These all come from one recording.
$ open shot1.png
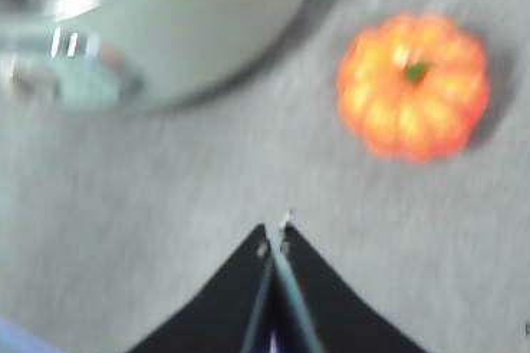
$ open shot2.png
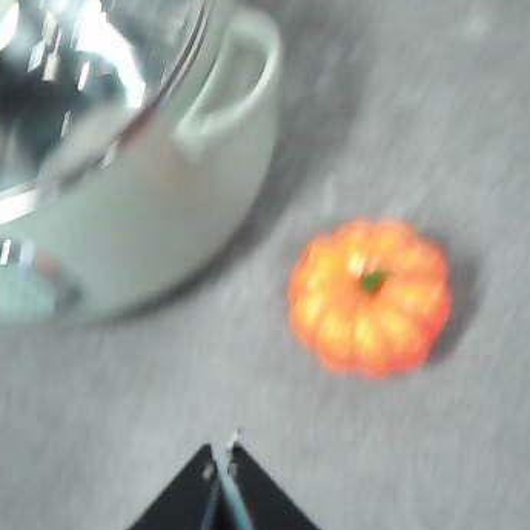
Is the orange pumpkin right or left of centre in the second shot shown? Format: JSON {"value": "right"}
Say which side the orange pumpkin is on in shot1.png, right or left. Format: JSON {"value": "right"}
